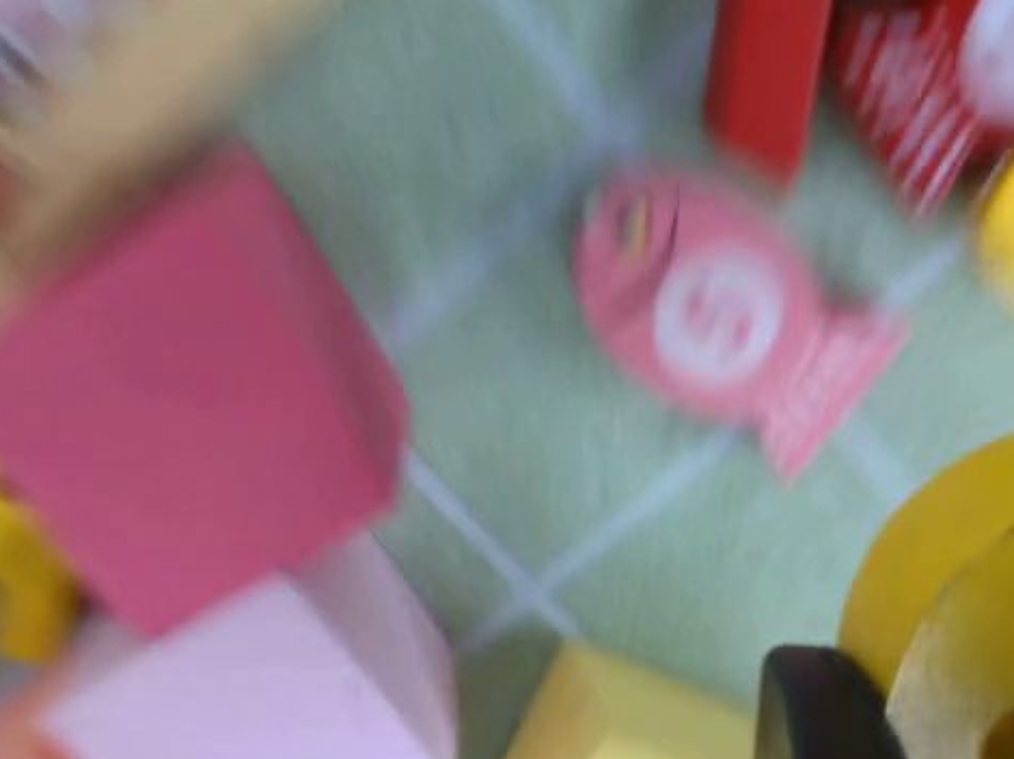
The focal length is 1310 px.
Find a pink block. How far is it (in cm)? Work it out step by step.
Position in the image: (193, 406)
Endpoints: (48, 525), (347, 297)
Apparent size = sqrt((347 - 48)^2 + (525 - 297)^2) = 376 px
Real size ≈ 4.7 cm
Depth = focal length * real size / apparent size = 1310 * 4.7 / 376 = 16.4 cm
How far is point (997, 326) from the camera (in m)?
0.183
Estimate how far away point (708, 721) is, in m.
0.189
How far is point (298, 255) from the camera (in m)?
0.168
